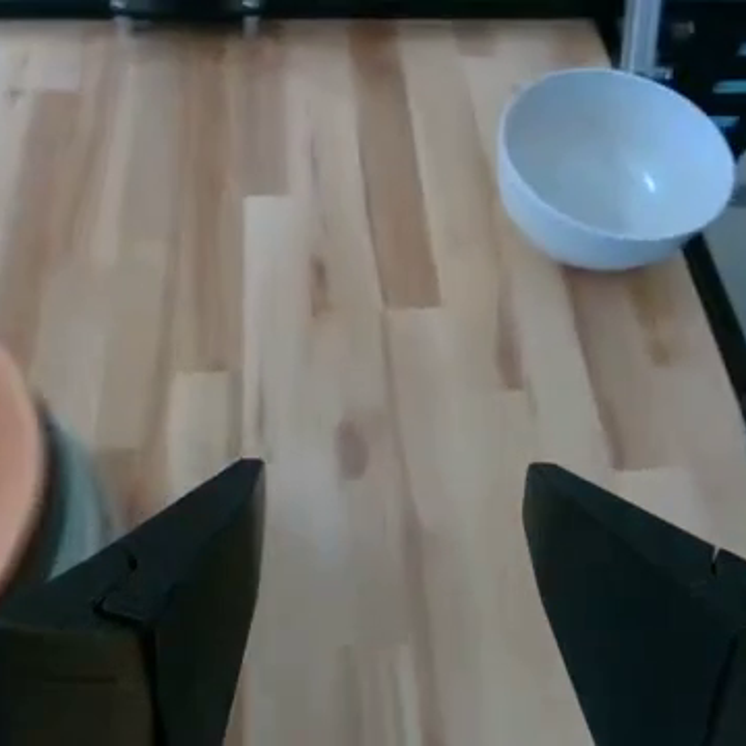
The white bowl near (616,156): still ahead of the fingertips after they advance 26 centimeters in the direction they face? yep
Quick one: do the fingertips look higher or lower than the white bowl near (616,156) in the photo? The fingertips are lower in the photo.
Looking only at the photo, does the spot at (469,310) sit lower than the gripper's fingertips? Nope.
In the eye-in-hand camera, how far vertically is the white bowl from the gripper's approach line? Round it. Moving 4 centimeters up aligns it.
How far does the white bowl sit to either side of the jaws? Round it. 18 centimeters to the right or so.
